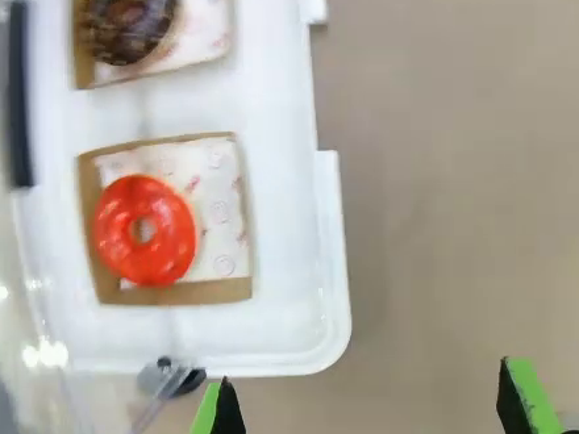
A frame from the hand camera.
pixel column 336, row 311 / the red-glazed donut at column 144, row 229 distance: 6.6 inches
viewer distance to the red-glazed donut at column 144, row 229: 14.9 inches
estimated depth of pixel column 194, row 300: 15.1 inches
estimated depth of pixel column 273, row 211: 15.0 inches
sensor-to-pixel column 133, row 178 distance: 14.5 inches
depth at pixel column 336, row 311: 14.5 inches
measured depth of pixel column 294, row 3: 13.9 inches
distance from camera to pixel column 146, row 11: 13.7 inches
